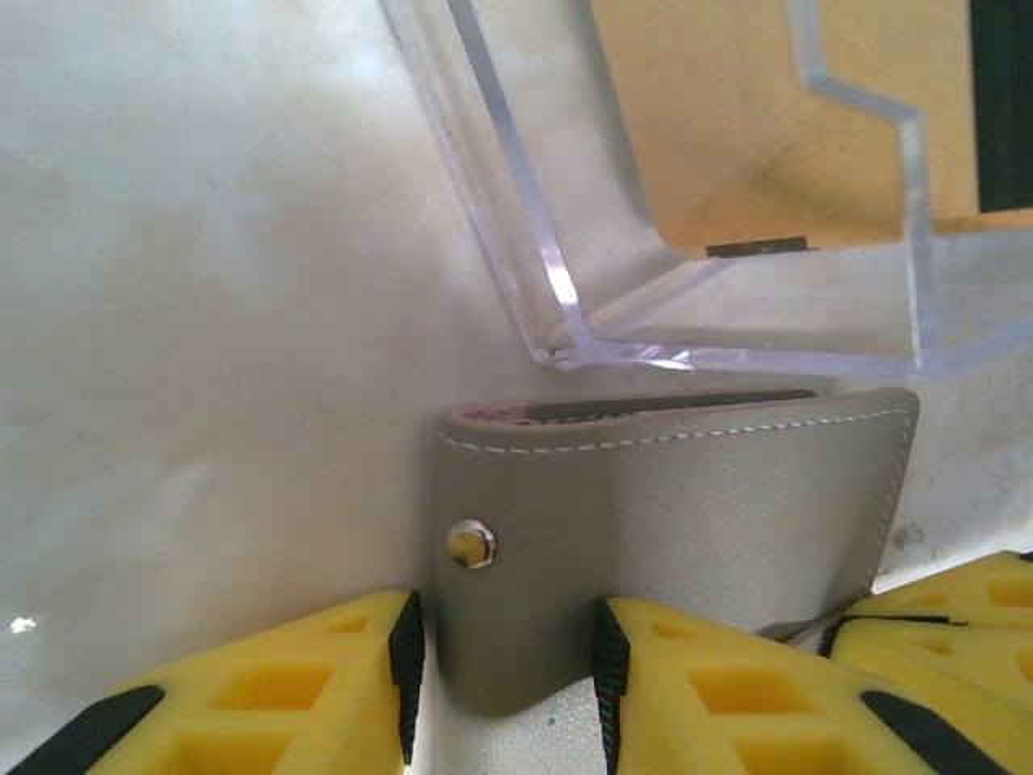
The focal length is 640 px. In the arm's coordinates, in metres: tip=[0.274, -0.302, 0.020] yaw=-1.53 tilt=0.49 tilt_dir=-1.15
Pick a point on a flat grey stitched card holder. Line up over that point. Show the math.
Flat grey stitched card holder: at (712, 517)
Spot straight below the gripper: (511, 624)
Error right in the image ≈ 0.029 m
Error up in the image ≈ 0.015 m
Image right, in the arm's axes = (cos(yaw), sin(yaw)) = (cos(-1.53), sin(-1.53)) = (0.041, -0.999)
Image up, in the arm's axes = (-sin(yaw), cos(yaw)) = (0.999, 0.041)
Move = error right * image right + error up * image up = 0.029 * (0.041, -0.999) + 0.015 * (0.999, 0.041) = (0.016, -0.028) m
Target = tip + move = (0.274, -0.302) + (0.016, -0.028) = (0.290, -0.330) m
Distance to move = sqrt(0.016^2 + (-0.028)^2) = 0.032 m
Lined up before moving (within 0.02 m)? 0.032 >= 0.02, so no
